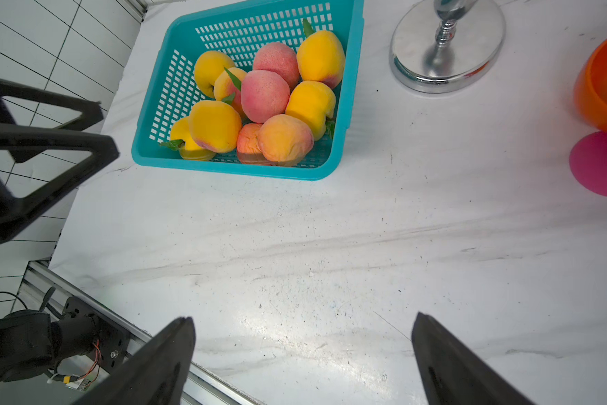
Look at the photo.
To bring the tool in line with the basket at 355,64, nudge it right.
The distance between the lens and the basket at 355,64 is 28.0 cm.
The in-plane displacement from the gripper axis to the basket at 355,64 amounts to 6.2 cm right and 9.9 cm up.
